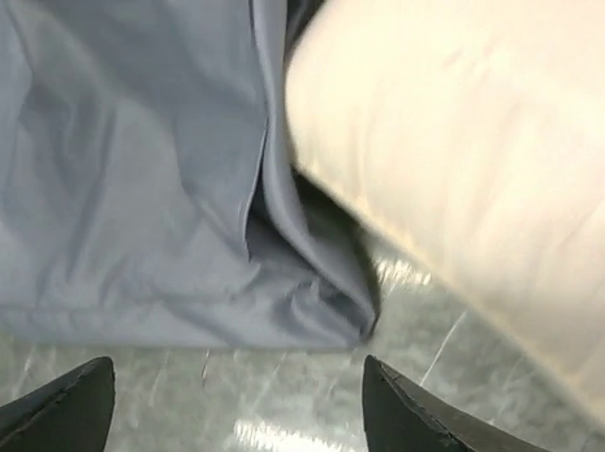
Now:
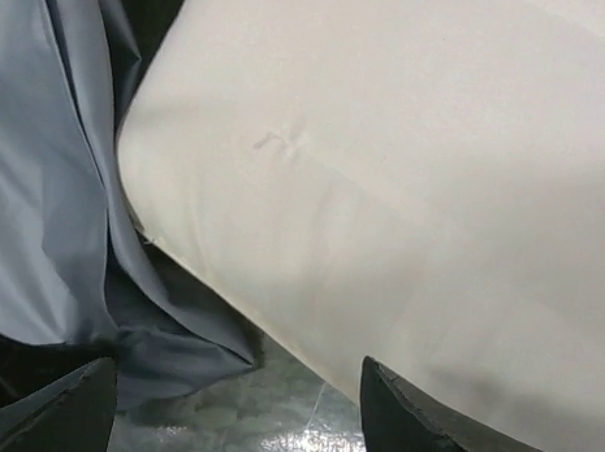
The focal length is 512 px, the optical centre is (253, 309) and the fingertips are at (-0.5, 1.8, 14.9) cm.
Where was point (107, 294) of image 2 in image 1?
[247, 228]
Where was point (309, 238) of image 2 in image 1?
[484, 157]
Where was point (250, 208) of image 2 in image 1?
[425, 126]
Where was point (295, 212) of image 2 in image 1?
[474, 130]
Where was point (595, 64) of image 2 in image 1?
out of view
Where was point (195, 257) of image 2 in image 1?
[351, 180]
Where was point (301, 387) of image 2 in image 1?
[423, 336]
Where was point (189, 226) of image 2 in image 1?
[351, 148]
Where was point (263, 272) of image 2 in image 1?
[427, 193]
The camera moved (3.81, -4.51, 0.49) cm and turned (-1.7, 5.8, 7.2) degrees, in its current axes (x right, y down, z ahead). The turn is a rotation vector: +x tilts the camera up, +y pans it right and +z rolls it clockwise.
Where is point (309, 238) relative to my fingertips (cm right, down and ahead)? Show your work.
In image 1: (484, 157)
Lens distortion: small
With the camera's turn undone = (484, 157) rotated by (1.7, -5.8, -7.2) degrees = (405, 122)
Parallax in y = 122 - 238 = -116 px
Pixels from centre = 122 - 309 = -187 px
Depth = (focal length * move down - pixels from centre * move ahead) / parallax = (512 * (-4.51) - (-187) * 0.49) / (-116) = (-2309.12 - (-91.63)) / (-116) = -2217.49 / (-116) = 19.1 cm
Right of the camera = (x - centre x) * depth / focal length = (309 - 253) * 19.1 / 512 = 2.1 cm
Down from the camera = (y - centre y) * depth / focal length = (238 - 309) * 19.1 / 512 = -2.6 cm
Offset = (right, down, depth) - fingertips = (2.1, -2.6, 19.1) - (-0.5, 1.8, 14.9) = (2.6, -4.4, 4.2) cm
Would the fingertips close on that exact spot? no
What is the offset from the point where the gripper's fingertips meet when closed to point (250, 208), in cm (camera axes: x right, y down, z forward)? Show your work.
In image 1: (425, 126)
Lens distortion: small
With the camera's turn undone = (425, 126) rotated by (1.7, -5.8, -7.2) degrees = (346, 97)
Parallax in y = 97 - 208 = -111 px
Pixels from centre = 97 - 309 = -212 px
Depth = (focal length * move down - pixels from centre * move ahead) / parallax = (512 * (-4.51) - (-212) * 0.49) / (-111) = (-2309.12 - (-103.88)) / (-111) = -2205.24 / (-111) = 19.9 cm
Right of the camera = (x - centre x) * depth / focal length = (250 - 253) * 19.9 / 512 = -0.1 cm
Down from the camera = (y - centre y) * depth / focal length = (208 - 309) * 19.9 / 512 = -3.9 cm
Offset = (right, down, depth) - fingertips = (-0.1, -3.9, 19.9) - (-0.5, 1.8, 14.9) = (0.4, -5.7, 5.0) cm
Would the fingertips close on that exact spot? no
